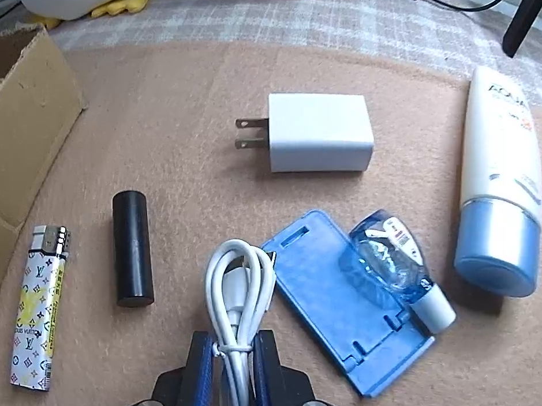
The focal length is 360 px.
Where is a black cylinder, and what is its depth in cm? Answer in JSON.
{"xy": [131, 247], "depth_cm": 14.9}
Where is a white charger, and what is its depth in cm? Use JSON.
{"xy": [317, 132], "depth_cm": 14.7}
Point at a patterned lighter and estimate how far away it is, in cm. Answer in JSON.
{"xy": [39, 307], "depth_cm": 14.9}
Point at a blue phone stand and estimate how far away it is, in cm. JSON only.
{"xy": [346, 304], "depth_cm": 13.6}
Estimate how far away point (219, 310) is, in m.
0.118
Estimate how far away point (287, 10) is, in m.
0.222
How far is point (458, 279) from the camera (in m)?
0.136
